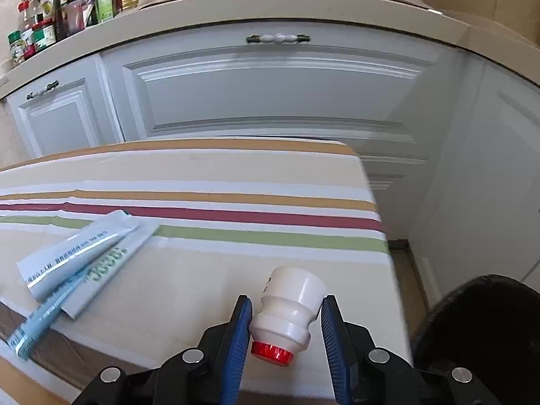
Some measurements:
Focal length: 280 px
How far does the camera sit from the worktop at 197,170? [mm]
245 mm.
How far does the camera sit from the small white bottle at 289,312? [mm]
105 mm.
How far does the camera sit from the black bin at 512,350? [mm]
250 mm.
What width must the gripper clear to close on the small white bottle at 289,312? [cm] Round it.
2 cm.
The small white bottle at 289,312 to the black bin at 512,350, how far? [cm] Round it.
35 cm.
